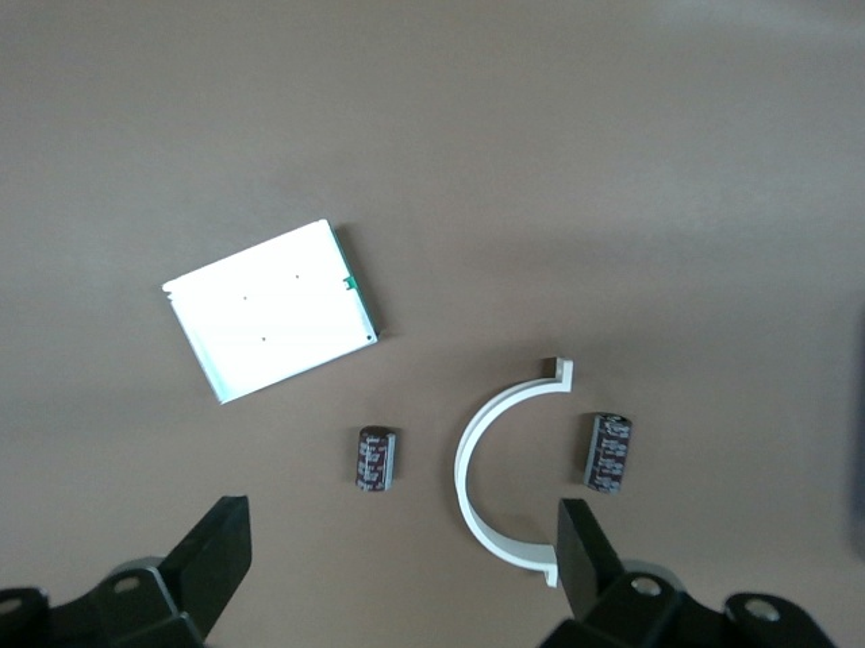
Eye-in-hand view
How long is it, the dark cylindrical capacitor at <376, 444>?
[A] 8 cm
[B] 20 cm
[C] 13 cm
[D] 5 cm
[D] 5 cm

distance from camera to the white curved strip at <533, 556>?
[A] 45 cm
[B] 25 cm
[A] 45 cm

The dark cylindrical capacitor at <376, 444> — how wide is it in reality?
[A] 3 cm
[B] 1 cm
[A] 3 cm

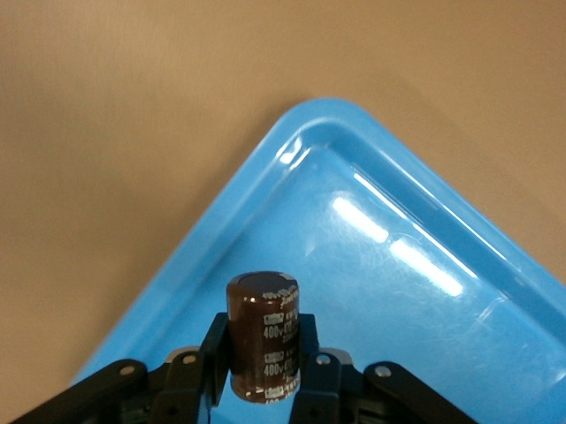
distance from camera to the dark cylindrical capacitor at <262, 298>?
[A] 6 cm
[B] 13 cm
[B] 13 cm

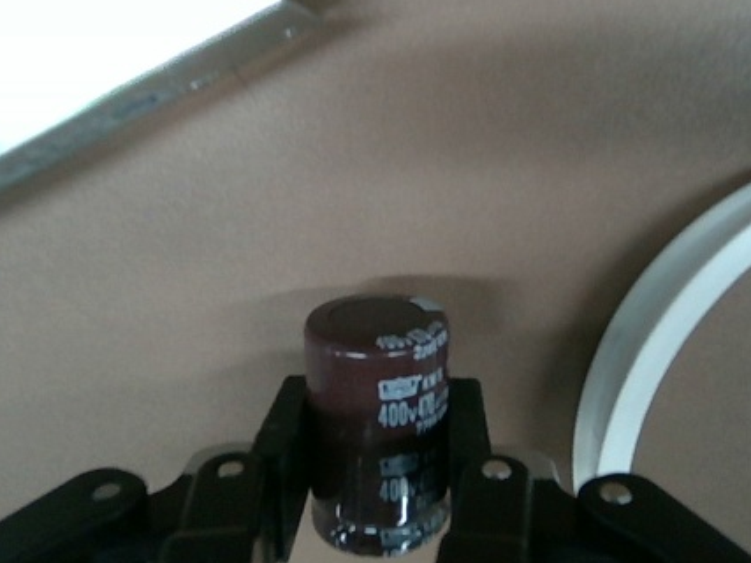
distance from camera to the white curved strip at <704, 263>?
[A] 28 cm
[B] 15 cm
[B] 15 cm

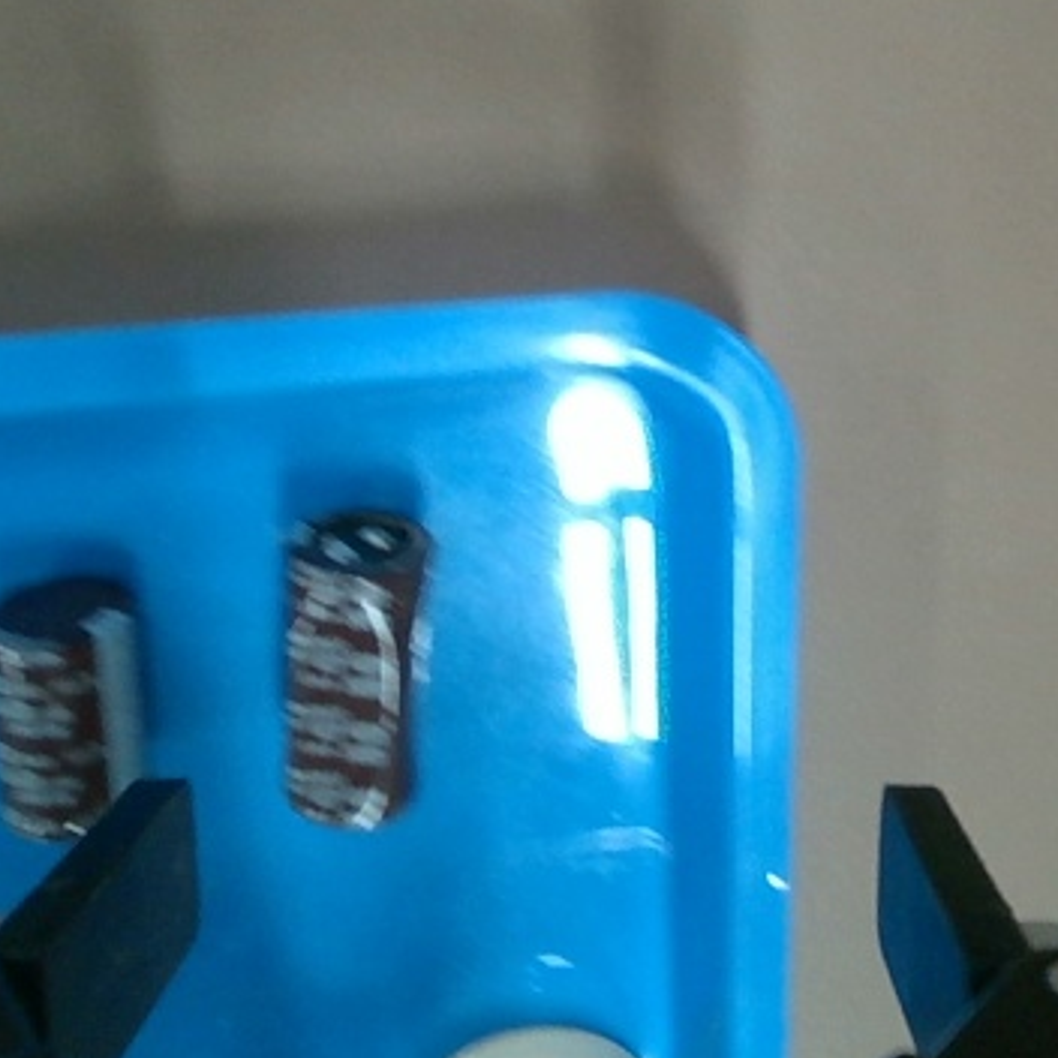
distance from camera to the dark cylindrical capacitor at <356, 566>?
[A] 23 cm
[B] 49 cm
[A] 23 cm

